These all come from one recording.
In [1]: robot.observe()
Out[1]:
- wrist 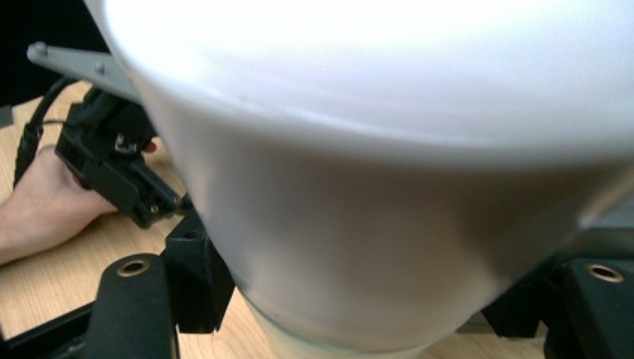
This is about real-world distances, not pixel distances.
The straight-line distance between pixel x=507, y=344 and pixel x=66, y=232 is 12 in.
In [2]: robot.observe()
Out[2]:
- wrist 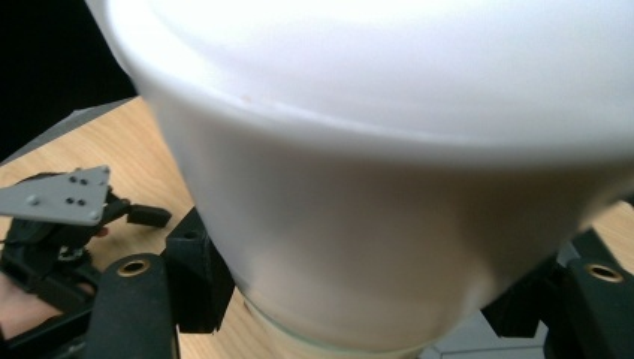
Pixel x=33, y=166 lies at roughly 15 in from the camera.
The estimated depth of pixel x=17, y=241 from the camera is 10 in.
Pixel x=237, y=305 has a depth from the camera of 12 in.
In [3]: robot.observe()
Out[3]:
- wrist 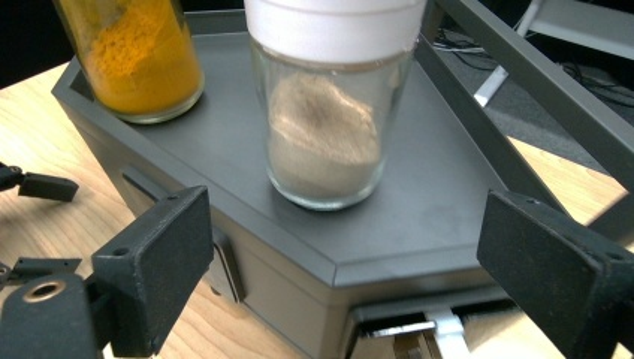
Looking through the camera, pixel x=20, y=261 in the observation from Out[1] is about 10 in away.
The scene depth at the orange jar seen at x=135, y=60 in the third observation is 8 in.
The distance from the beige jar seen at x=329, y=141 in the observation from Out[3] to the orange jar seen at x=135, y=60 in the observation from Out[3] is 5 in.
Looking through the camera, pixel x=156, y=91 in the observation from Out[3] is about 8 in away.
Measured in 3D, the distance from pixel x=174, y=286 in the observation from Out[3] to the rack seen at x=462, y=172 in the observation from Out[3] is 8 in.
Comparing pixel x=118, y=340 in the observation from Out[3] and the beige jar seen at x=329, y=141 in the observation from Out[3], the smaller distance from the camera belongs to pixel x=118, y=340 in the observation from Out[3].
